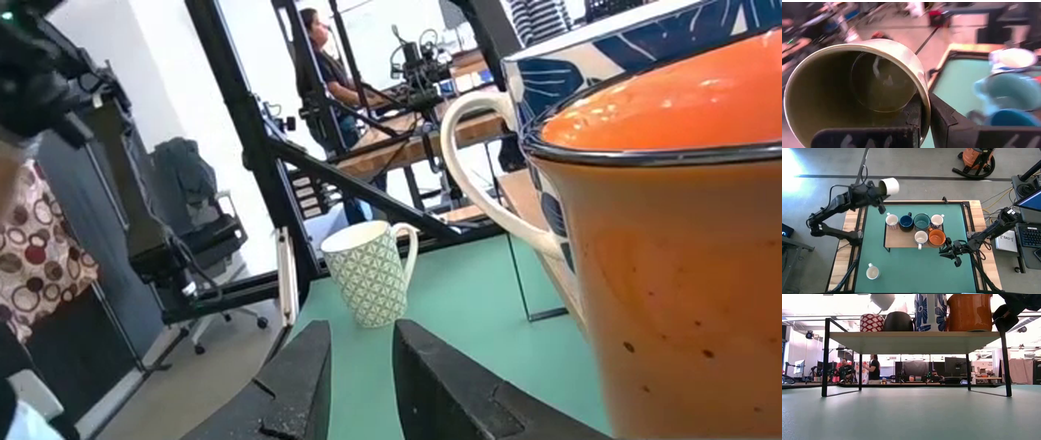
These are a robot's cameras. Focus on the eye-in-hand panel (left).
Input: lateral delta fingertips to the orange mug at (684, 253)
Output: right by 4.2cm
